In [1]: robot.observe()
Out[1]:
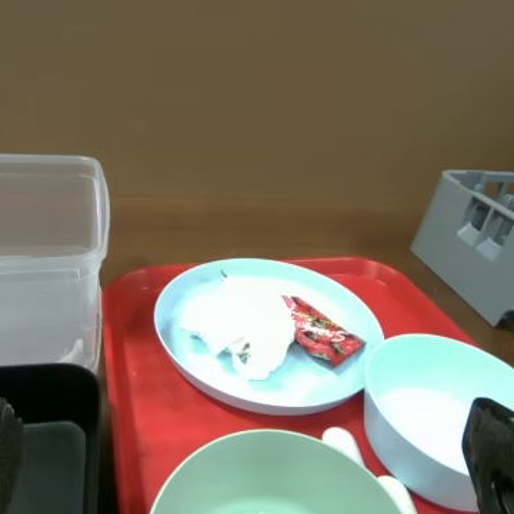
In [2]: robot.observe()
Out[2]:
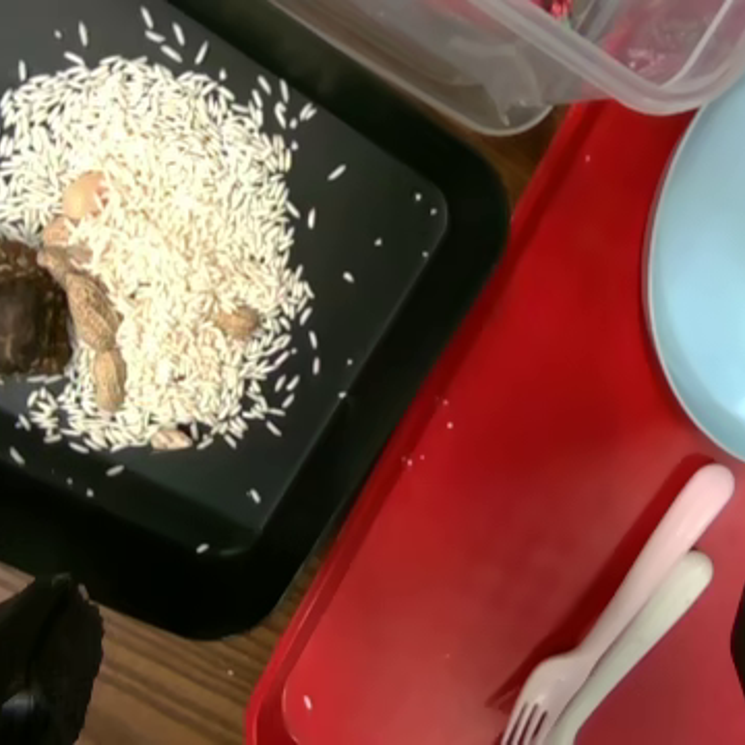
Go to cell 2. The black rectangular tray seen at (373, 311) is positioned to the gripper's left.
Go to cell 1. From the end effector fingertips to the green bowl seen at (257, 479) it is 7.1 inches.
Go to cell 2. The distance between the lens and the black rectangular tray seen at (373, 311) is 9.8 inches.
